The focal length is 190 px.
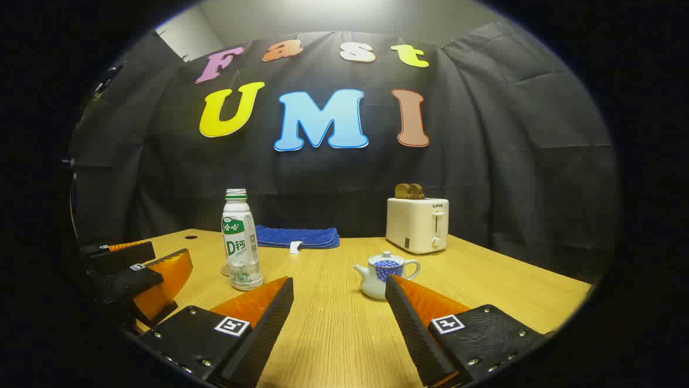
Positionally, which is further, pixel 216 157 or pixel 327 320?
pixel 216 157

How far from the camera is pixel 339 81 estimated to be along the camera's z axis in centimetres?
70.9

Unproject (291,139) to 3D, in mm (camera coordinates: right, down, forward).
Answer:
(-203, -240, 670)

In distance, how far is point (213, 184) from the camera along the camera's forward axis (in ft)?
2.140

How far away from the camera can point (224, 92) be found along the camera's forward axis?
639 mm

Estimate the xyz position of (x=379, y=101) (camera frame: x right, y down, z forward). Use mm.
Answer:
(158, -460, 714)

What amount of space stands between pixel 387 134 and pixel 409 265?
0.559 m

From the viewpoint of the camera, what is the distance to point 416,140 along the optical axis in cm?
72.0

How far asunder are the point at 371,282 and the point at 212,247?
1.687 ft

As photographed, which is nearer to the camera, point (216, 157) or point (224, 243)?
point (224, 243)

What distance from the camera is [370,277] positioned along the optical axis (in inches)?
10.55

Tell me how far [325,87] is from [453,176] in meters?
0.706

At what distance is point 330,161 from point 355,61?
2.131ft

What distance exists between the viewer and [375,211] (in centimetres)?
70.5

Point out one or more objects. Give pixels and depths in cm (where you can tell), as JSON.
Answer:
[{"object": "small white-and-blue teapot", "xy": [384, 274]}, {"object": "folded blue towel", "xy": [298, 237], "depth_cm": 58.0}, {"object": "white toaster", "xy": [417, 224], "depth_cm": 45.9}]

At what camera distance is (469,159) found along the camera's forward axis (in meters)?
0.646

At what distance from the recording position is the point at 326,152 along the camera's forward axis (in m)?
0.686

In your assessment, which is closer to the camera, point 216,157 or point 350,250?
point 350,250
